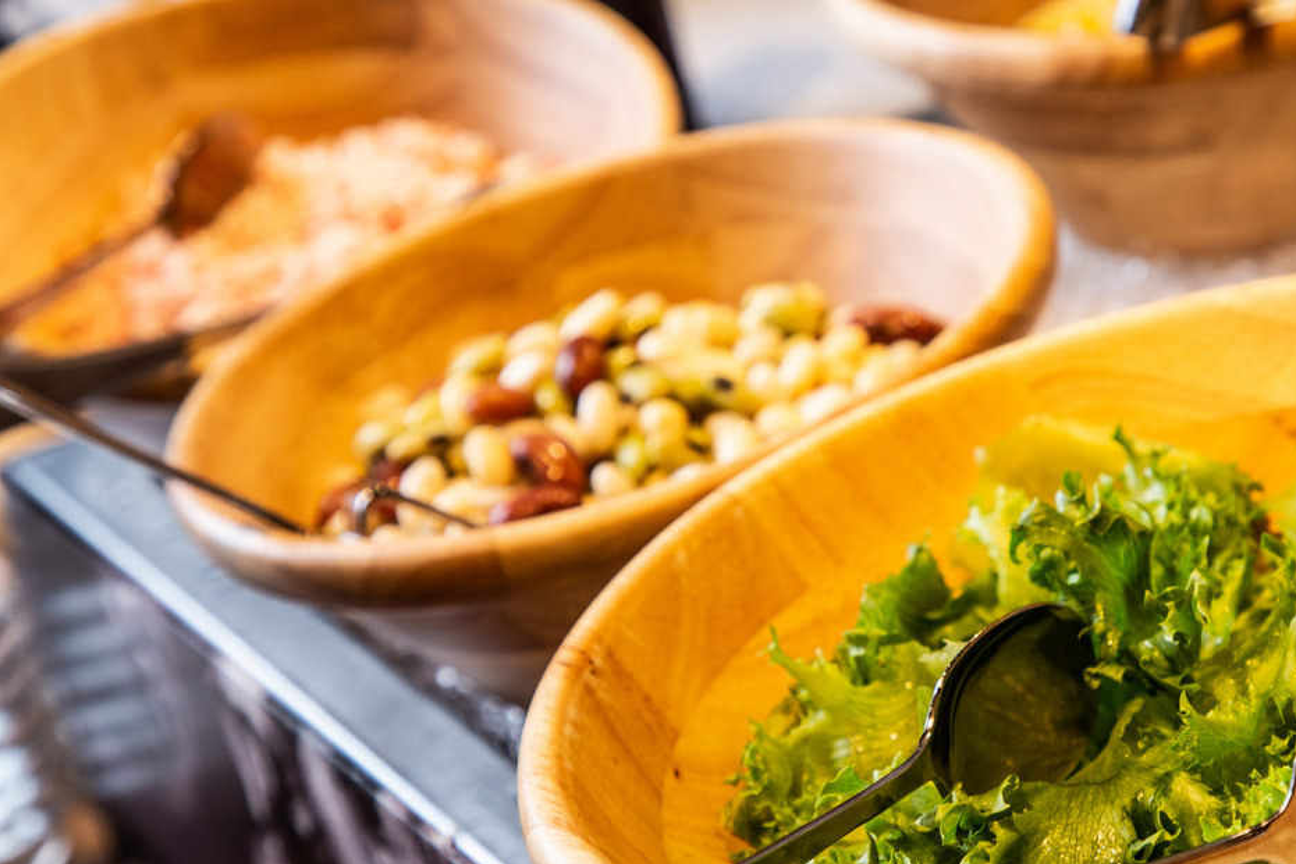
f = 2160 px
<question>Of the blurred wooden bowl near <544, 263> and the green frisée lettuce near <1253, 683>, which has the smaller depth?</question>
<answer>The green frisée lettuce.</answer>
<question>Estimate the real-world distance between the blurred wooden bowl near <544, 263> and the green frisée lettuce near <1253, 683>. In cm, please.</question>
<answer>36.2 centimetres.</answer>
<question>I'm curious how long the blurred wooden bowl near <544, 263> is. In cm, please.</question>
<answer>27.1 centimetres.</answer>
